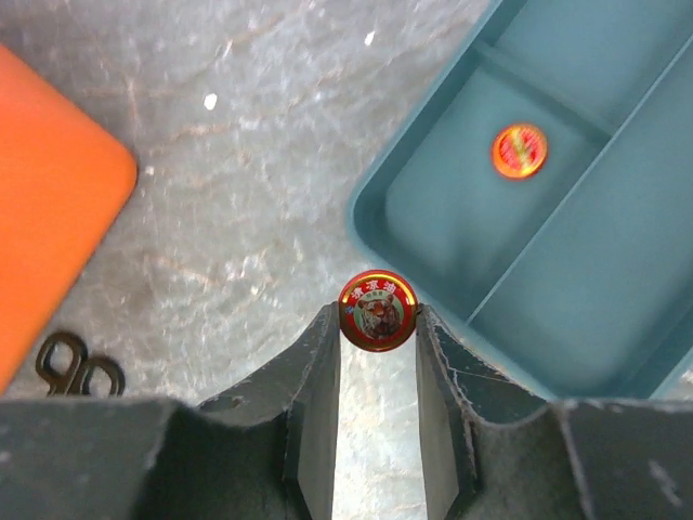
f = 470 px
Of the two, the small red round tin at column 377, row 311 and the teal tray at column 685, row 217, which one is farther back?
The teal tray

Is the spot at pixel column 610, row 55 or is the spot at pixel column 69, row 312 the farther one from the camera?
The spot at pixel column 69, row 312

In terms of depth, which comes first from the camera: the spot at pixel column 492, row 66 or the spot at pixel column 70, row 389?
The spot at pixel column 492, row 66

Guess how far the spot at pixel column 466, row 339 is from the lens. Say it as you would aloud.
Twenty-two centimetres

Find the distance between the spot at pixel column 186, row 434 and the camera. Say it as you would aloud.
Four centimetres

